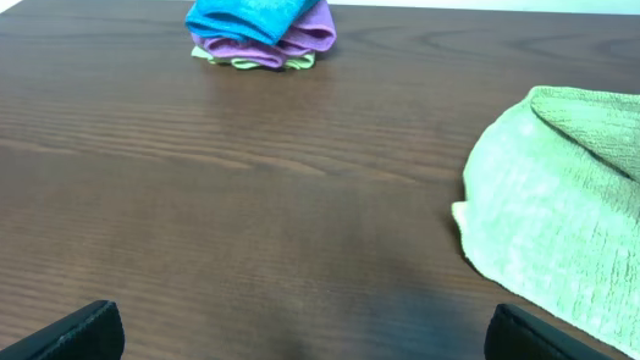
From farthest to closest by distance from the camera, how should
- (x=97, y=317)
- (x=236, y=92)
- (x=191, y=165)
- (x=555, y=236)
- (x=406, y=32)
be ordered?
(x=406, y=32), (x=236, y=92), (x=191, y=165), (x=555, y=236), (x=97, y=317)

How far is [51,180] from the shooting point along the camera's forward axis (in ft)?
1.041

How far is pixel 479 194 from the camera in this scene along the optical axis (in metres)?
0.298

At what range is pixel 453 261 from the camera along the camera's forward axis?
26.6cm

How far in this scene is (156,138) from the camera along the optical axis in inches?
13.98

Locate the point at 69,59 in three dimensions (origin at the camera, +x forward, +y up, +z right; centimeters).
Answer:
(46.2, 14.6, -30.3)

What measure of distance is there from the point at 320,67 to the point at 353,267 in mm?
258

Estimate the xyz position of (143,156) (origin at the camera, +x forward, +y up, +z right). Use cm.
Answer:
(33.7, 2.0, -15.4)

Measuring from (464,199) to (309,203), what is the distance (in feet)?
0.385

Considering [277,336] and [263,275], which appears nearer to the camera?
[277,336]

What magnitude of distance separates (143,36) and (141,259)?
35.5cm

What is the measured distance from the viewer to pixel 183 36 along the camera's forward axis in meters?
0.501

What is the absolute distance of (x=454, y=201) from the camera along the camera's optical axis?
303 mm

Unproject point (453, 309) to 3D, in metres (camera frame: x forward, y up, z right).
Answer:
(0.242, -0.078, 0.080)

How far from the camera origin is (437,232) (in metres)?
0.283

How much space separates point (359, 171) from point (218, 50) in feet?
0.710

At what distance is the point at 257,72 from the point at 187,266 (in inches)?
9.86

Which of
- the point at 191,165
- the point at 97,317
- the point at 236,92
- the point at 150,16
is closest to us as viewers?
the point at 97,317

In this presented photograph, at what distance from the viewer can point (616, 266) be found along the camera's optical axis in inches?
10.42

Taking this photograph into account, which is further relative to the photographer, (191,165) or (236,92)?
(236,92)

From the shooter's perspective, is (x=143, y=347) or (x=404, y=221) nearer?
(x=143, y=347)

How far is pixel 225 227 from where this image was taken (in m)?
0.284

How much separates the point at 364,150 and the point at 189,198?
0.492ft
